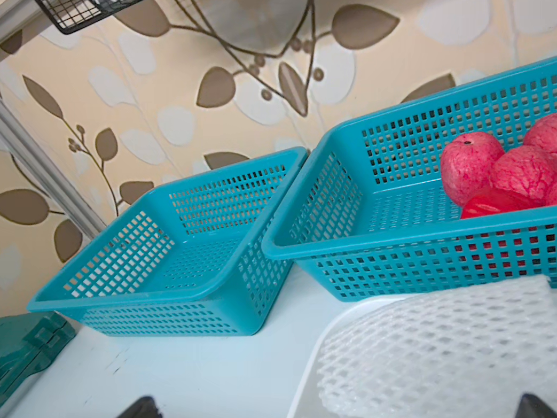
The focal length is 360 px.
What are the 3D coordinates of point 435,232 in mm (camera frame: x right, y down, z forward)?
(114, 16, 244)

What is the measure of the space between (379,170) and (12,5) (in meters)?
0.591

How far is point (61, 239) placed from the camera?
0.865 m

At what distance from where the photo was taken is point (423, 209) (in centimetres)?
43.4

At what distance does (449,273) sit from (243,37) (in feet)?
1.307

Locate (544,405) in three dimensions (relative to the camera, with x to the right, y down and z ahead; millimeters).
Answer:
(67, 46, 81)

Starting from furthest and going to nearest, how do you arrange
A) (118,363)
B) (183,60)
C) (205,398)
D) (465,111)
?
1. (183,60)
2. (118,363)
3. (465,111)
4. (205,398)

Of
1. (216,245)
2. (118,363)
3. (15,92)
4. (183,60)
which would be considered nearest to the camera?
(118,363)

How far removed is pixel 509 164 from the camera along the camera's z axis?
0.316 meters

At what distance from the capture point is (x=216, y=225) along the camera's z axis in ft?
2.182

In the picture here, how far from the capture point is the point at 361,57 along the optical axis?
0.460 meters

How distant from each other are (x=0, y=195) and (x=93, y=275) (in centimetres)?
34.1

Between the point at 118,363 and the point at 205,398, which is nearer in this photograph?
the point at 205,398

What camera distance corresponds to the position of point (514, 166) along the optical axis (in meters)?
0.312

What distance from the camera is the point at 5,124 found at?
2.588 ft

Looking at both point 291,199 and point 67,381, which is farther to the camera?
point 67,381

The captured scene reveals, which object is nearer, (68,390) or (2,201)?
(68,390)

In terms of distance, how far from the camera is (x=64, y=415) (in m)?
0.479

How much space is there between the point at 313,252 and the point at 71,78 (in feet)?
1.922

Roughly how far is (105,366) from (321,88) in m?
0.460

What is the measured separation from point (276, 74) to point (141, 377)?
40.7 centimetres

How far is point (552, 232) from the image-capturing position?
22.1 centimetres

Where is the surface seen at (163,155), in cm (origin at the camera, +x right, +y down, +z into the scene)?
(-20.5, -9.2, 70.0)
